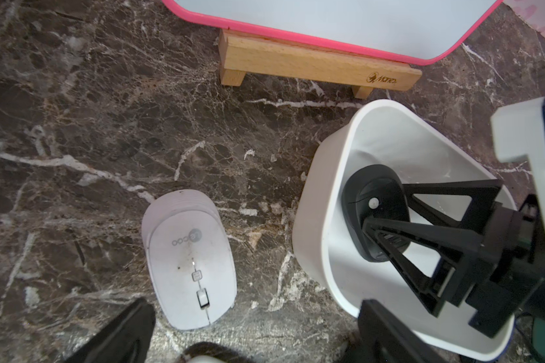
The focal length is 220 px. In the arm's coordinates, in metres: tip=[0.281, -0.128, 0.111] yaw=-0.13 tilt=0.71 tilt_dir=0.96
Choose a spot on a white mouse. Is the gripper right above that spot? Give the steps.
White mouse: pixel (190, 262)
Where the gripper would land: (220, 274)
Error right in the picture ≈ -0.023 m
Error up in the picture ≈ 0.010 m
Picture right, in the arm's axes = (cos(yaw), sin(yaw)) = (cos(-0.13), sin(-0.13)) = (0.992, -0.130)
Picture up, in the arm's axes = (-sin(yaw), cos(yaw)) = (0.130, 0.992)
Move = error right × picture right + error up × picture up = -0.023 × (0.992, -0.130) + 0.010 × (0.130, 0.992) = (-0.022, 0.013) m
Goal = tip + move = (0.281, -0.128) + (-0.022, 0.013) = (0.259, -0.115) m
Length of the move = √((-0.022)² + 0.013²) = 0.026 m
Lined up (within 0.02 m)? 0.026 ≥ 0.02, so no
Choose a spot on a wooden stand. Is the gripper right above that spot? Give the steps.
Wooden stand: pixel (315, 64)
Where the gripper would land: (220, 274)
Error right in the picture ≈ 0.063 m
Error up in the picture ≈ 0.148 m
Picture right, in the arm's axes = (cos(yaw), sin(yaw)) = (cos(-0.13), sin(-0.13)) = (0.992, -0.130)
Picture up, in the arm's axes = (-sin(yaw), cos(yaw)) = (0.130, 0.992)
Move = error right × picture right + error up × picture up = 0.063 × (0.992, -0.130) + 0.148 × (0.130, 0.992) = (0.082, 0.139) m
Goal = tip + move = (0.281, -0.128) + (0.082, 0.139) = (0.363, 0.011) m
Length of the move = √(0.082² + 0.139²) = 0.161 m
Lined up (within 0.02 m)? 0.161 ≥ 0.02, so no
